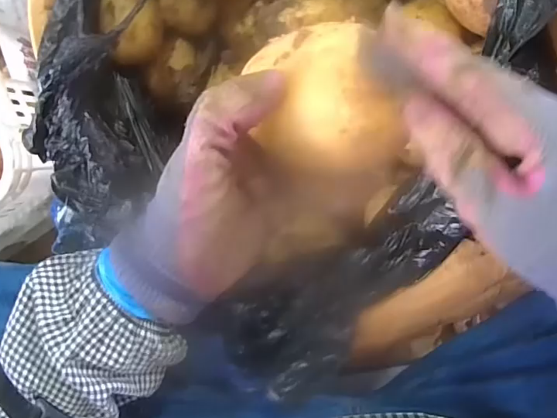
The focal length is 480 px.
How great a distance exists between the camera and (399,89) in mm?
189

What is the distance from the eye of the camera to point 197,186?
0.21m

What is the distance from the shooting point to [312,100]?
204 mm

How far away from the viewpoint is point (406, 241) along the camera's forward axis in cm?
30.1

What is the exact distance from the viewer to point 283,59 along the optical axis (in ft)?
0.69

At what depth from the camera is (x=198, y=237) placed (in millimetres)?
220

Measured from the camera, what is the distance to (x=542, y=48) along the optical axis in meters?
0.33

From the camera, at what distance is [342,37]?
197mm
